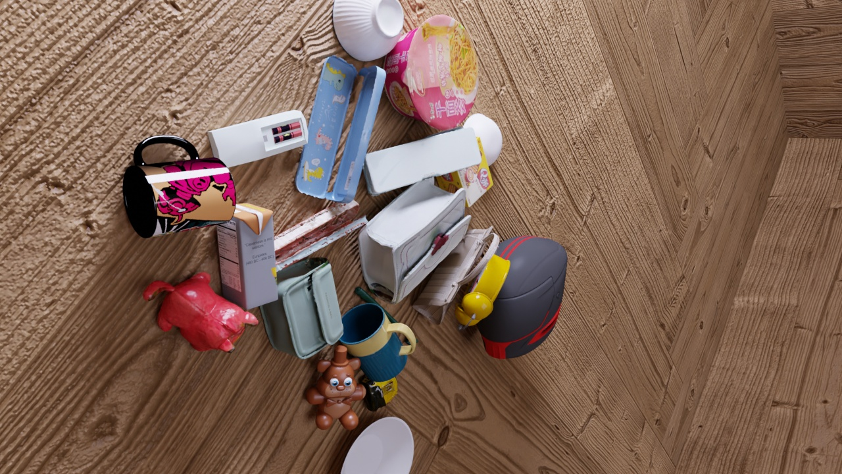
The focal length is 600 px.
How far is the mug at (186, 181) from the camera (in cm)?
70.7
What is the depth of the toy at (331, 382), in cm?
93.2
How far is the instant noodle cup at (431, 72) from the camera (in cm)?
98.9
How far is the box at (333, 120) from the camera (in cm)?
87.6
